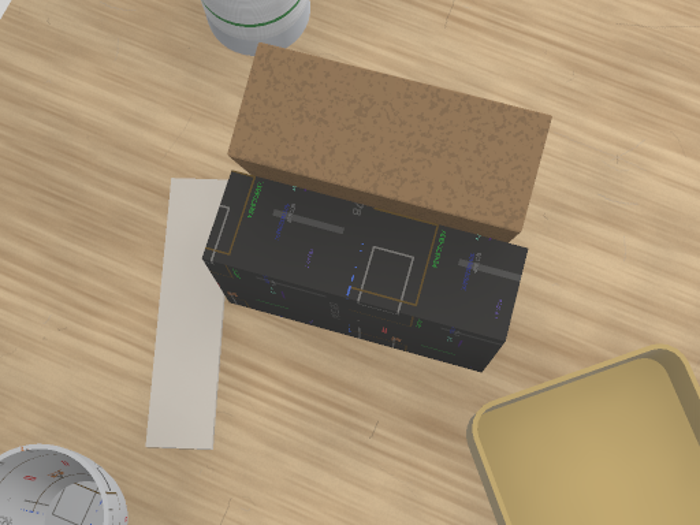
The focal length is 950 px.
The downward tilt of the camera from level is 74 deg.
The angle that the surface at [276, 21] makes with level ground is 90 deg.
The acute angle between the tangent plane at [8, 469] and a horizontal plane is 87 deg.
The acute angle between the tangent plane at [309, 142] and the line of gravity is 77 deg.
